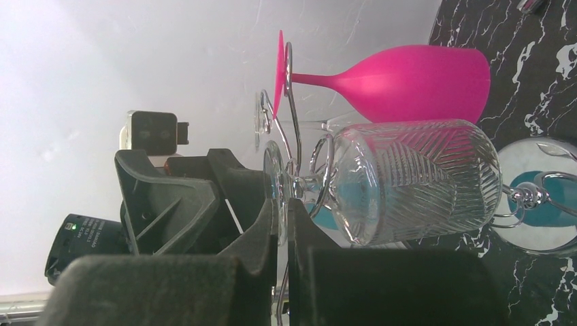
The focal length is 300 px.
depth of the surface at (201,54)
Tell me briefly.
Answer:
I'd estimate 21.9 inches.
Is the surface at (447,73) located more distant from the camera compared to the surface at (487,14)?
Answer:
no
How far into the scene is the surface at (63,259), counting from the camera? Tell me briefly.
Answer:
About 9.5 inches from the camera.
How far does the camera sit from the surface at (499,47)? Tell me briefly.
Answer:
Looks like 16.5 inches.
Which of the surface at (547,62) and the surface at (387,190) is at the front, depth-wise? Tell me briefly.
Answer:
The surface at (387,190), by the look of it.
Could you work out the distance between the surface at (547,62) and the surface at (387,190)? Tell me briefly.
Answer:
My estimate is 14.7 inches.
